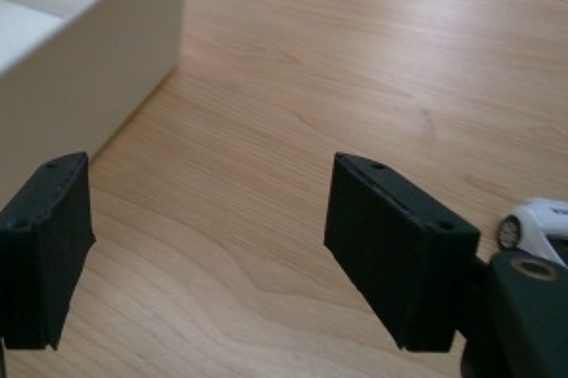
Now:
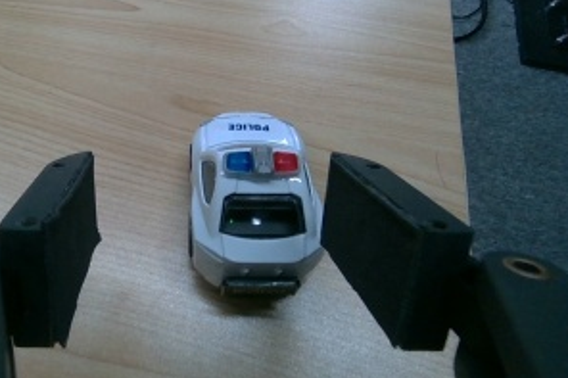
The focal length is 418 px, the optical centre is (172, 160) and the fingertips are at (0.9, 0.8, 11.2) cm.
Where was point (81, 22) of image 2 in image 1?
[364, 99]
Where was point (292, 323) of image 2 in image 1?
out of view
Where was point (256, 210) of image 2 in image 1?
out of view
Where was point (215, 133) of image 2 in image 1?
[544, 214]
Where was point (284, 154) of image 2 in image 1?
out of view
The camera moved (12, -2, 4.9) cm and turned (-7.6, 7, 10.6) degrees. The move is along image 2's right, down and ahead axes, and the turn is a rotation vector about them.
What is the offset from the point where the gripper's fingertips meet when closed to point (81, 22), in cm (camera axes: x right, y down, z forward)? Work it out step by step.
Same point in image 1: (364, 99)
Lens distortion: small
With the camera's turn undone = (364, 99) rotated by (7.6, -7, -10.6) degrees = (291, 16)
Disparity in x = 291 - 81 = 210 px
Pixels from centre = 291 - 172 = 119 px
Depth = (focal length * move right - pixels from centre * move ahead) / disparity = (418 * 12 - 119 * 4.9) / 210 = (5016 - 583.1) / 210 = 4432.9 / 210 = 21.1 cm
Right of the camera = (x - centre x) * depth / focal length = (81 - 172) * 21.1 / 418 = -4.6 cm
Down from the camera = (y - centre y) * depth / focal length = (22 - 160) * 21.1 / 418 = -7.0 cm
Offset = (right, down, depth) - fingertips = (-4.6, -7.0, 21.1) - (0.9, 0.8, 11.2) = (-5.5, -7.8, 9.9) cm
Between the fingers? no
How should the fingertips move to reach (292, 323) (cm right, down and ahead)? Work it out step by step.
Same point in image 1: out of view, so can't triangulate
Depth ~ 13.1 cm
Right of the camera = (x - centre x) * depth / focal length = (292 - 172) * 13.1 / 418 = 3.8 cm
Down from the camera = (y - centre y) * depth / focal length = (323 - 160) * 13.1 / 418 = 5.1 cm
Offset = (right, down, depth) - fingertips = (3.8, 5.1, 13.1) - (0.9, 0.8, 11.2) = (2.9, 4.3, 1.9) cm
Between the fingers? no
